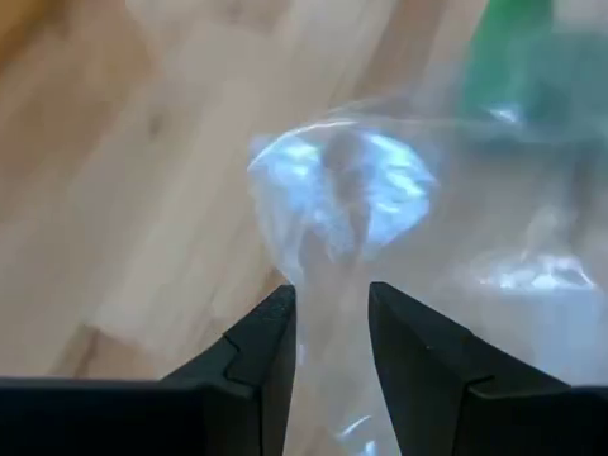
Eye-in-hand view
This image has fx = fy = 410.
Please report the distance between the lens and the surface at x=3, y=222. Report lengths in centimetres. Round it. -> Approx. 18 cm.
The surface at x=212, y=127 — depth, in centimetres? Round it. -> Approx. 21 cm.
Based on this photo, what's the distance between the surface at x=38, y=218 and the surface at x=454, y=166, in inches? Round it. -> Approx. 8 in.
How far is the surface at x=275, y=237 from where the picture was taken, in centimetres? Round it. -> Approx. 18 cm.
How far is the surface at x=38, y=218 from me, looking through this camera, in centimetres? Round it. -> Approx. 18 cm.
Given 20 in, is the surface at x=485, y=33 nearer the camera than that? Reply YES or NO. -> YES.
